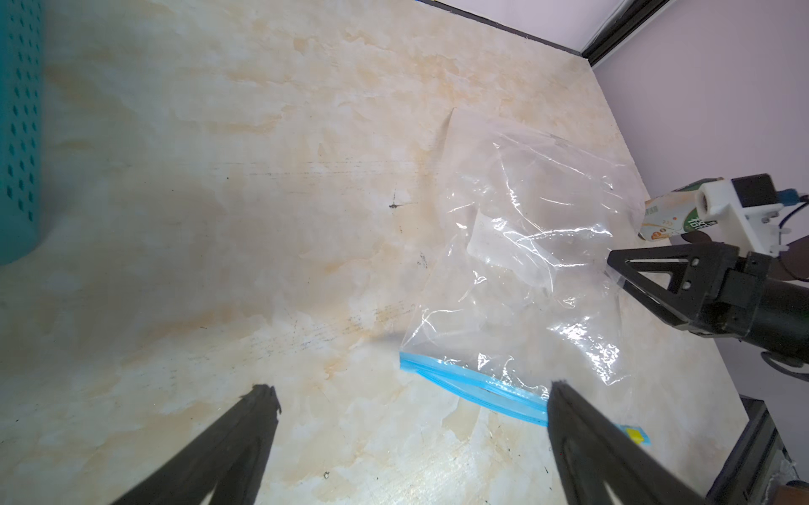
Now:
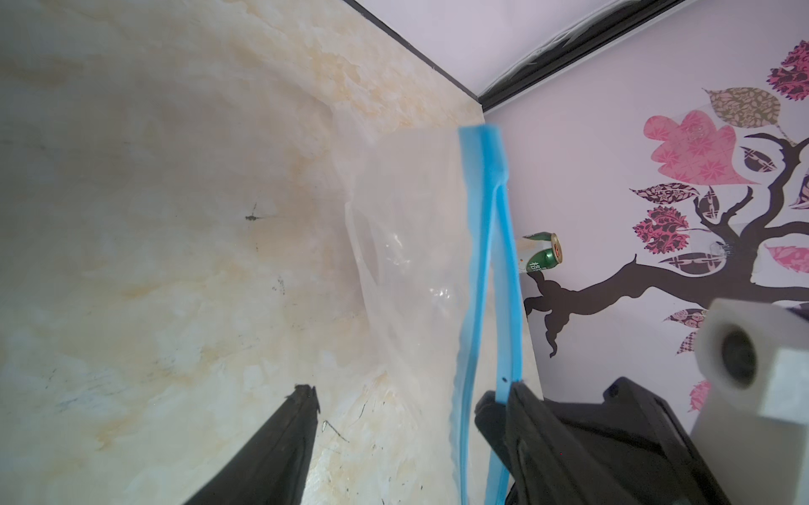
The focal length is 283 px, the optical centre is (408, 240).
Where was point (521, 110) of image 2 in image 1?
[641, 49]
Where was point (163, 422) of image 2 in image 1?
[360, 364]
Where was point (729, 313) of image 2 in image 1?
moved
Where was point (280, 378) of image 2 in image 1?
[435, 339]
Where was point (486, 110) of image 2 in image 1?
[593, 63]
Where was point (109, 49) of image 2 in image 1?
[291, 100]
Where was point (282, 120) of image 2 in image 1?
[402, 122]
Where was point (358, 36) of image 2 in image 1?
[450, 32]
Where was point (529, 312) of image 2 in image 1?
hidden
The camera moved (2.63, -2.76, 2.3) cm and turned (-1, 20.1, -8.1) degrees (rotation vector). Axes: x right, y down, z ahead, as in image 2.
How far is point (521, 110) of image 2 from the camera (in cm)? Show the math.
Same point in image 1: (641, 49)
Lens distortion: small, but non-square pixels can throw off triangulation
Estimated depth ≈ 71.2 cm
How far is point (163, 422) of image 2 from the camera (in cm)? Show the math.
Same point in image 1: (360, 364)
Lens distortion: small, but non-square pixels can throw off triangulation
Estimated depth ≈ 17.3 cm
